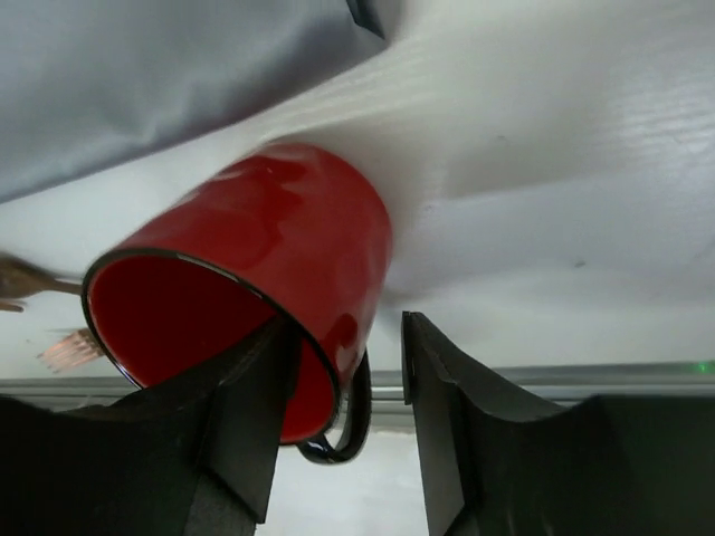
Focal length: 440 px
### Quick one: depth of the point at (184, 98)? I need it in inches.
It's 6.9 inches away.

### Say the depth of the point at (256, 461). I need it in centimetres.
10.3 centimetres.

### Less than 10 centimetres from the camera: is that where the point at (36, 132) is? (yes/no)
No

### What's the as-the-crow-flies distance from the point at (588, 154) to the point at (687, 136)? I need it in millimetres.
It comes to 29 millimetres.

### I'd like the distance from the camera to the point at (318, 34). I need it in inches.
Looks like 5.4 inches.

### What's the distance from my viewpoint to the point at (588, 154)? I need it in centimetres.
Somewhere near 14.9 centimetres.

